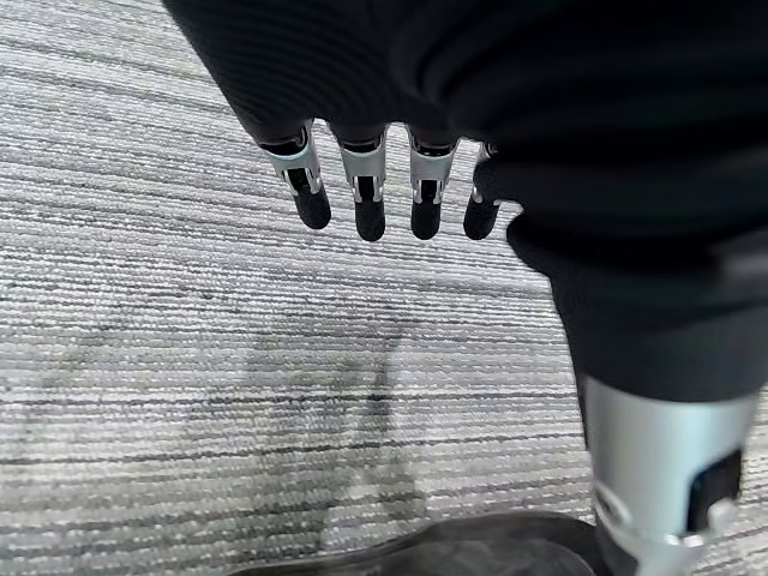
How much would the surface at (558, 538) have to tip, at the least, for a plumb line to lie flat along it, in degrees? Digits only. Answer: 49
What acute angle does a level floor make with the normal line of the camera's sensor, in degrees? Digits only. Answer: 53
